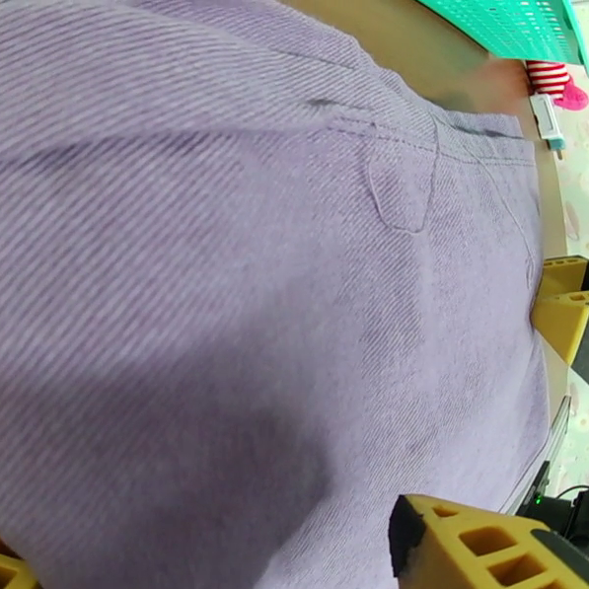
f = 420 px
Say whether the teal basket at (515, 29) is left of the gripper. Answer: no
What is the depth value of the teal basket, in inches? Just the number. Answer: 7.5
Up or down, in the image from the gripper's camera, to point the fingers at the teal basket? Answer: up
